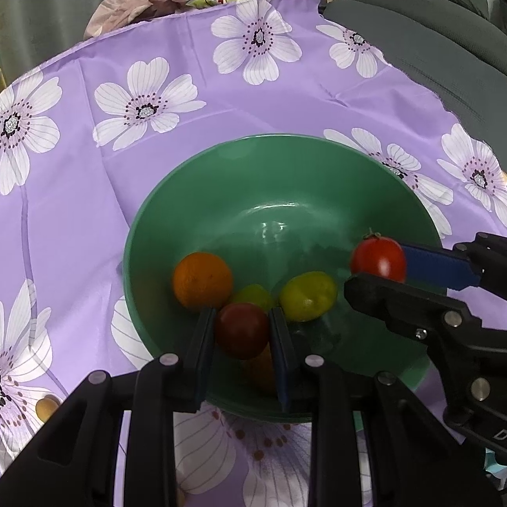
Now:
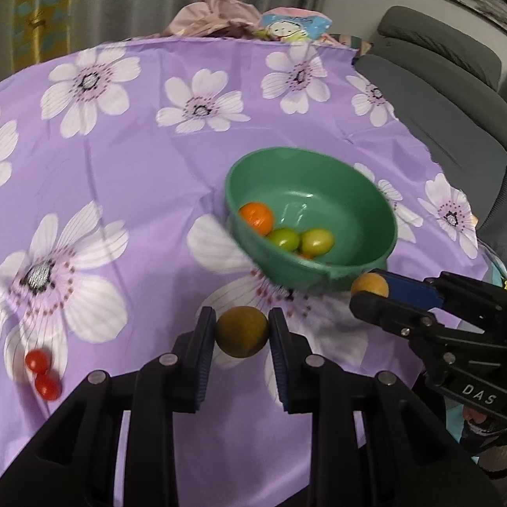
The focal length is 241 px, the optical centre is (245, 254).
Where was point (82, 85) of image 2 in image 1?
[5, 132]
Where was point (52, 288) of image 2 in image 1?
[9, 401]
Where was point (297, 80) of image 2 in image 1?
[256, 43]
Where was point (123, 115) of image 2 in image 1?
[55, 149]
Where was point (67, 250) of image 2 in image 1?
[9, 356]
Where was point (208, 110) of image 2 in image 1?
[154, 108]
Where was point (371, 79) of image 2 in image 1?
[347, 25]
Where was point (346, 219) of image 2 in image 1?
[355, 232]
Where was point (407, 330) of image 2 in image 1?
on the gripper
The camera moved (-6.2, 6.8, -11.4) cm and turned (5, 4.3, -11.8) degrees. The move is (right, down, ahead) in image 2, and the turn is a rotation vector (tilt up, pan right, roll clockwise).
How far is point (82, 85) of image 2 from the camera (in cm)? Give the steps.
In image 1: (5, 132)
Lens distortion: too large to triangulate
Depth by eye: about 33.6 cm
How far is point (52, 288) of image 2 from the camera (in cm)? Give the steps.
In image 1: (9, 401)
Lens distortion: too large to triangulate
Depth by eye: about 19.8 cm
